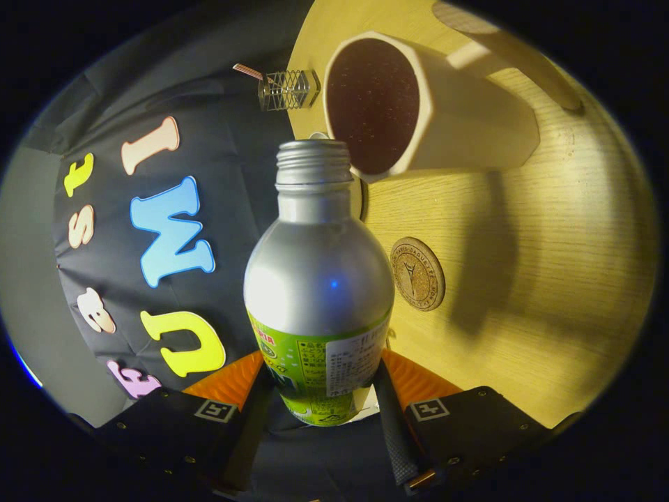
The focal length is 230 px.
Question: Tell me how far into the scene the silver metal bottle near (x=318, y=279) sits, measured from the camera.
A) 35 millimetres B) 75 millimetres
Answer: B

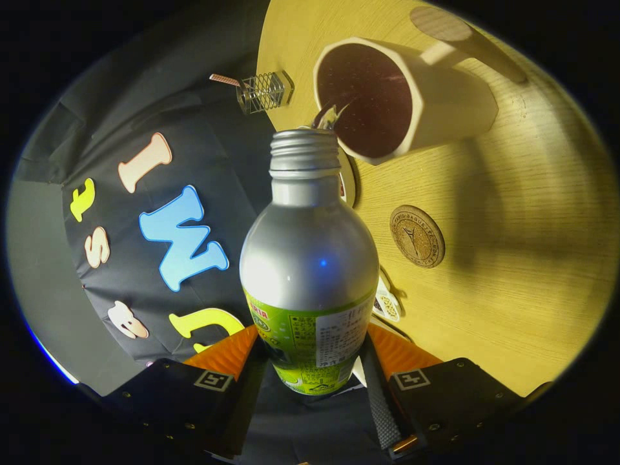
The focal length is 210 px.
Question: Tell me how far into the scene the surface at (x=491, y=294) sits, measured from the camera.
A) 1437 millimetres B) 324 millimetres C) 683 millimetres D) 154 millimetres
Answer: D

